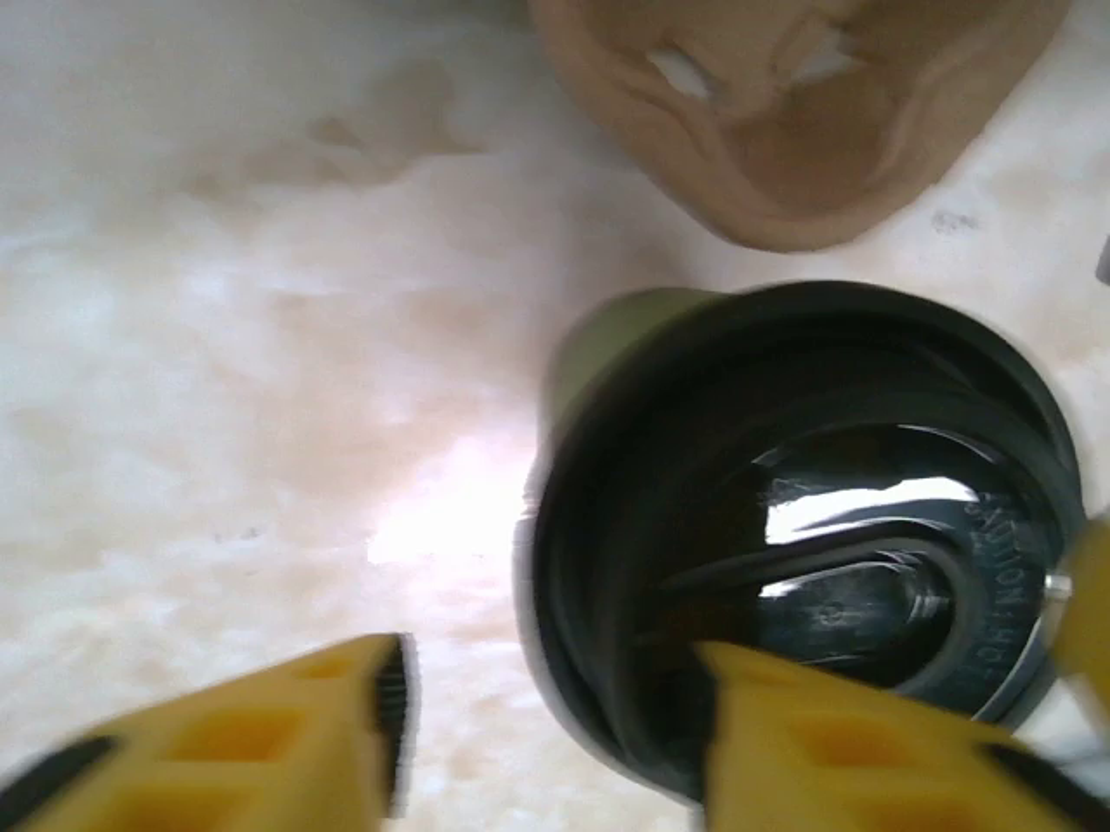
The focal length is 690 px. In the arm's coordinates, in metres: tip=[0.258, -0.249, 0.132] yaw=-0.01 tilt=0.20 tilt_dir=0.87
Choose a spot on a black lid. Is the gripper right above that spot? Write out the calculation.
Black lid: at (816, 555)
Going straight down, the gripper lands at: (547, 663)
Error right in the image ≈ 0.035 m
Error up in the image ≈ 0.016 m
Image right, in the arm's axes = (cos(yaw), sin(yaw)) = (cos(-0.01), sin(-0.01)) = (1.000, -0.010)
Image up, in the arm's axes = (-sin(yaw), cos(yaw)) = (0.010, 1.000)
Move = error right × image right + error up × image up = 0.035 × (1.000, -0.010) + 0.016 × (0.010, 1.000) = (0.035, 0.016) m
Target = tip + move = (0.258, -0.249) + (0.035, 0.016) = (0.293, -0.233) m
Length of the move = √(0.035² + 0.016²) = 0.038 m
Lined up (within 0.02 m)? 0.038 ≥ 0.02, so no
